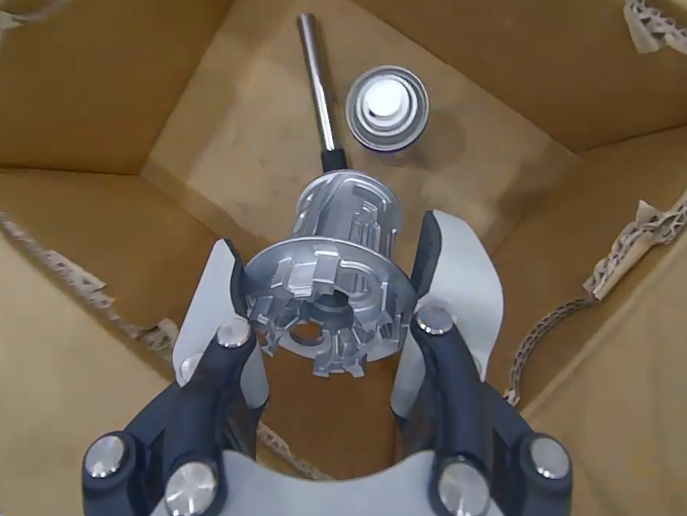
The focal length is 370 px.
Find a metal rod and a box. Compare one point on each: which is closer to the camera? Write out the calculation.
Metal rod: at (306, 23), depth ≈ 27.4 cm
Box: at (606, 14), depth ≈ 12.8 cm
Depths: 12.8 < 27.4
Closer to the camera: box
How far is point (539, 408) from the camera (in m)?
0.143
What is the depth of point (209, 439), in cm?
6.6
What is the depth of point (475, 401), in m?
0.072
